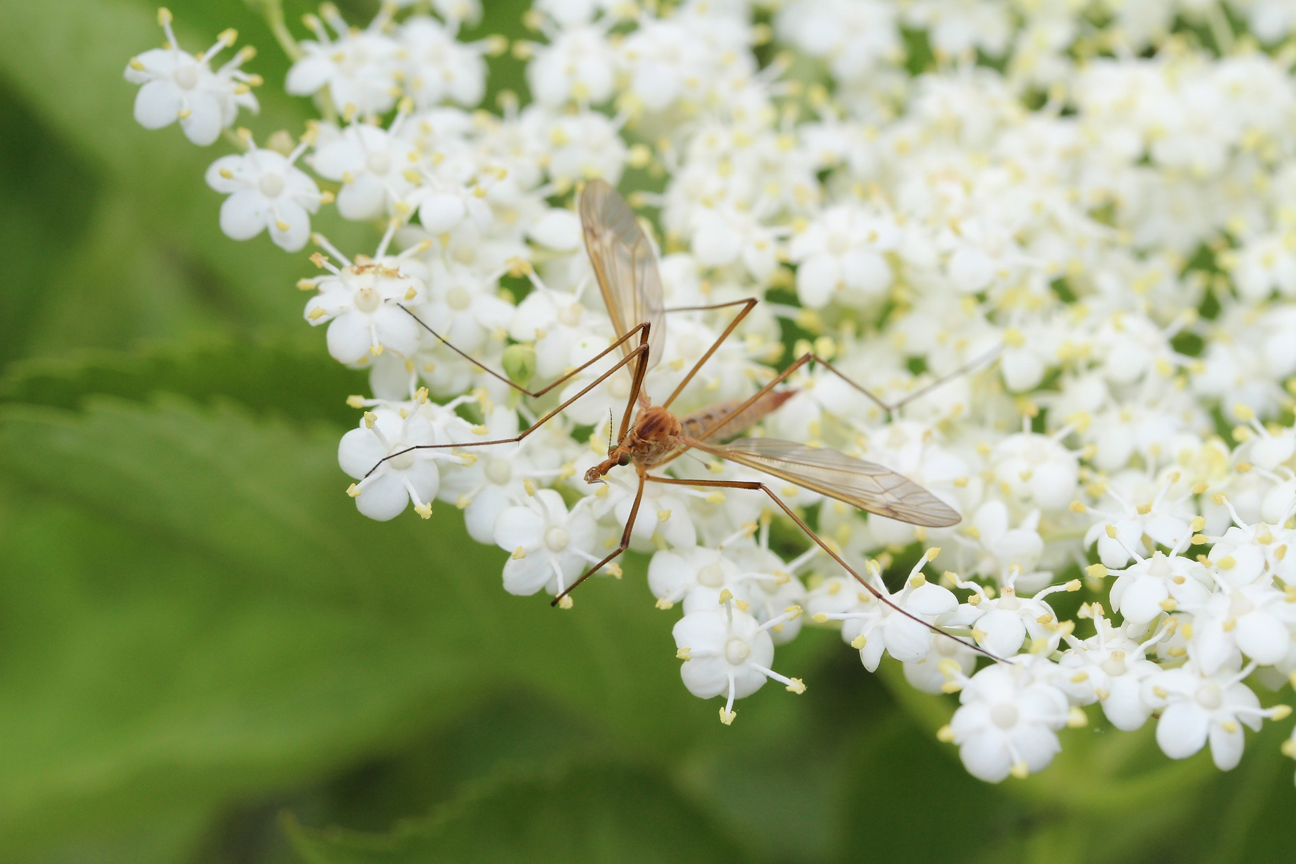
the spot at (1033, 738) distance from viewpoint (inches): 3.9
distance from camera to the white flower at (894, 617) (inches): 4.1
depth margin the spot at (1, 520) over the spot at (720, 515) (inches): 1.0
measured depth of the spot at (98, 5) (inches): 5.0
the crane fly at (718, 418) camera range (inches): 4.7
